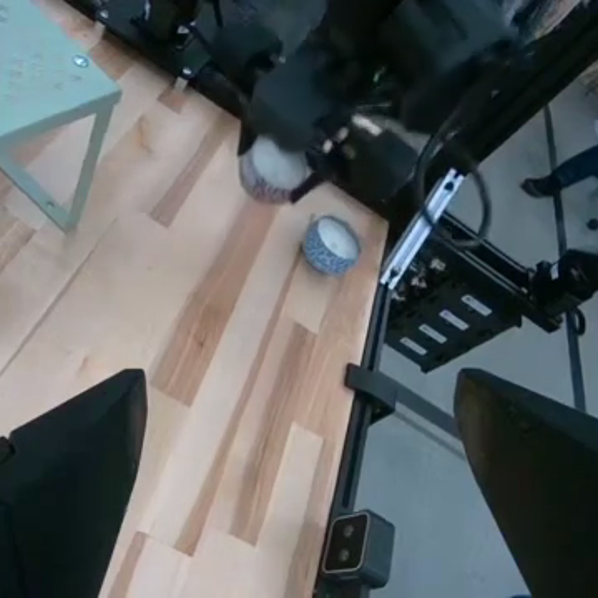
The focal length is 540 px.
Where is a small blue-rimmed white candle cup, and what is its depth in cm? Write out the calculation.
Location: (331, 241)
Opposite edges: (310, 225), (351, 267)
Size in pixels = sqrt((351 - 310)^2 + (267 - 225)^2) = 59 px
Physical size ≈ 6.7 cm
Depth = focal length * physical size / size in pixels = 540 * 6.7 / 59 = 61.3 cm
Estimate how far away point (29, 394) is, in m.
0.422
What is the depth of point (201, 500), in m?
0.450
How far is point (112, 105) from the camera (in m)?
0.381
